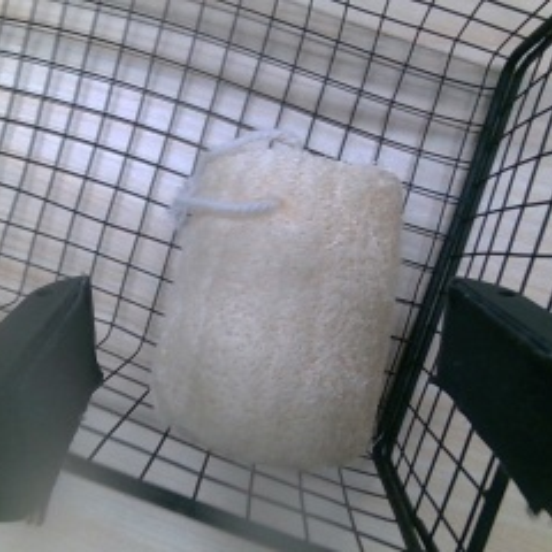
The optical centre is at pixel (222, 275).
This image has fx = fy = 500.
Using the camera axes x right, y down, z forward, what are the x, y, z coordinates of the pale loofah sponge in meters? (0.012, 0.019, 0.120)
